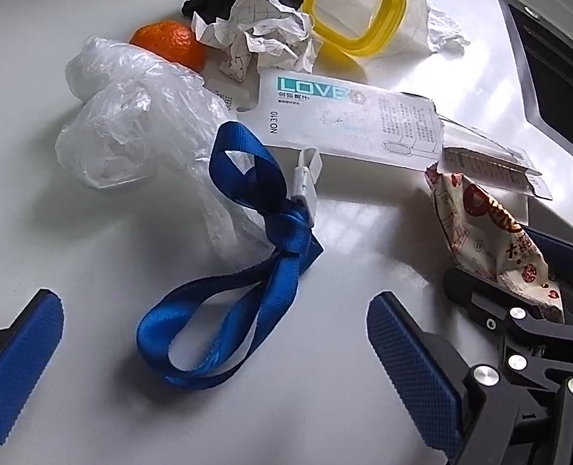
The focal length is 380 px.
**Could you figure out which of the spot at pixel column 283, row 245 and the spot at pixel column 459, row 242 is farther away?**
spot at pixel column 459, row 242

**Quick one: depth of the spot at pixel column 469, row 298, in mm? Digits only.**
166

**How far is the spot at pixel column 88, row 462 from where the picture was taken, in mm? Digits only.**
107

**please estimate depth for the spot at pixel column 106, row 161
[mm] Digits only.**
135

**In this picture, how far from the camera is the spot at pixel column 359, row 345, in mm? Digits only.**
156

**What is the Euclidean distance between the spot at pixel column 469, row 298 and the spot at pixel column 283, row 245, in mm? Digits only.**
97

